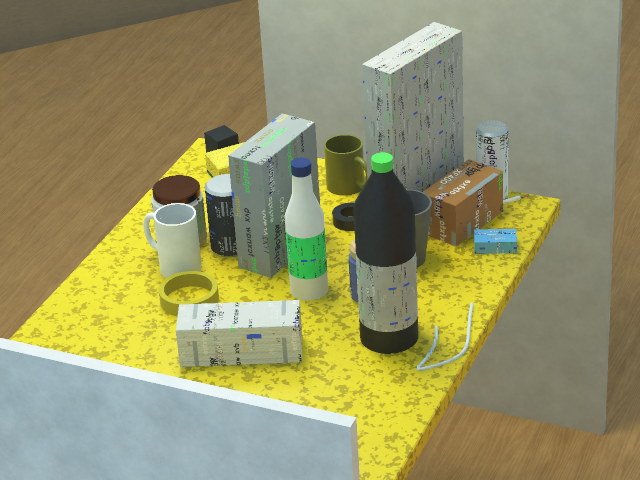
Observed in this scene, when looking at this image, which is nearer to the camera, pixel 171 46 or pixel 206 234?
pixel 206 234

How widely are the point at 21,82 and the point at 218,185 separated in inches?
91.68

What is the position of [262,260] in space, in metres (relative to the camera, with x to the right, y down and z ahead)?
(-0.091, 0.032, 2.878)

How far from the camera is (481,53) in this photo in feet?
10.863

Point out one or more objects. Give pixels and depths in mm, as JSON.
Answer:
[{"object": "box", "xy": [495, 241], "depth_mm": 2901}]

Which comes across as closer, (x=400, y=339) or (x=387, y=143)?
(x=400, y=339)

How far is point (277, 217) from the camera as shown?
2856 millimetres

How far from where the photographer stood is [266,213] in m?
2.824

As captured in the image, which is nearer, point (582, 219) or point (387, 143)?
point (387, 143)

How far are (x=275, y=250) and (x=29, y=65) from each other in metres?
2.485

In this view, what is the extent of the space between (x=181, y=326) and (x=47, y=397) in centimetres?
31.5

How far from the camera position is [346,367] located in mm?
2679

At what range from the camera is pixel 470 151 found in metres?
3.433

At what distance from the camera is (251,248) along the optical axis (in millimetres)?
2879

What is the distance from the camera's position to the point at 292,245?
9.135ft

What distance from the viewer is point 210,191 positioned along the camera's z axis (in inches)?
113.72

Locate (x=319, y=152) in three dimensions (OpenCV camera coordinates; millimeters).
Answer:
(-1, -172, 3576)

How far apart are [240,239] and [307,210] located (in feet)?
0.574
